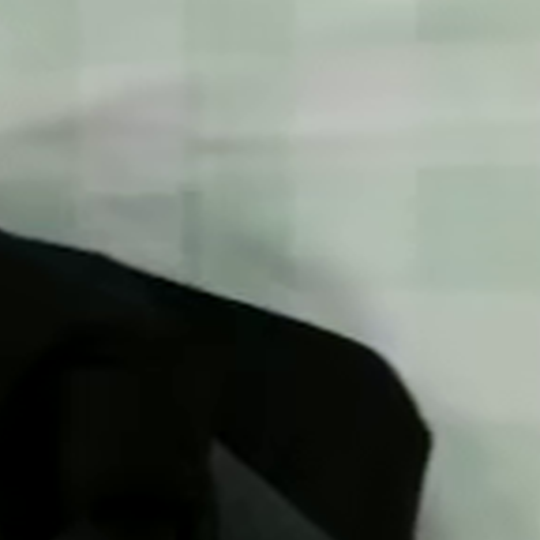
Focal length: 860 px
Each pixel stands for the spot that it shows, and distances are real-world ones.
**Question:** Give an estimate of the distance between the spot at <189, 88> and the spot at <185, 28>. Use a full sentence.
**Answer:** The segment joining the spot at <189, 88> and the spot at <185, 28> has a length of 2.1 centimetres.

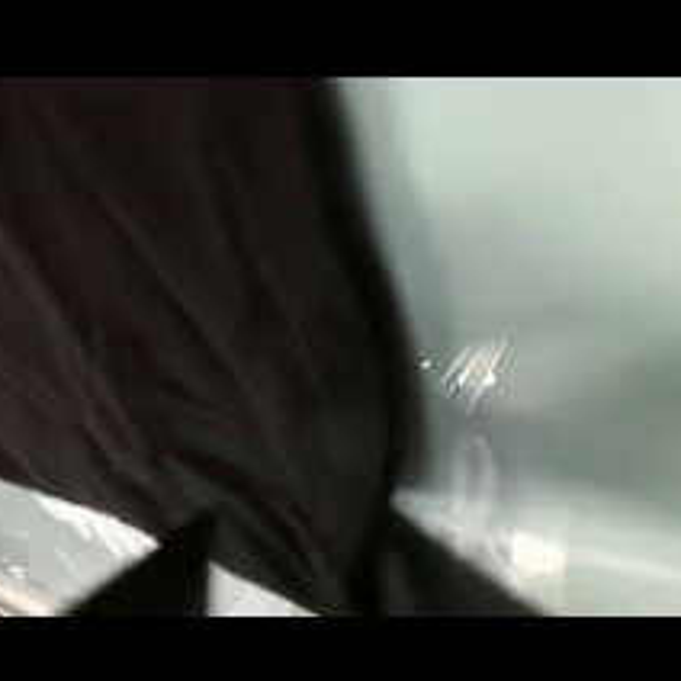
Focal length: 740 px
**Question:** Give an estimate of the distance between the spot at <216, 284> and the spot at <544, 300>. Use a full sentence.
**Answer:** The segment joining the spot at <216, 284> and the spot at <544, 300> has a length of 8.1 centimetres.

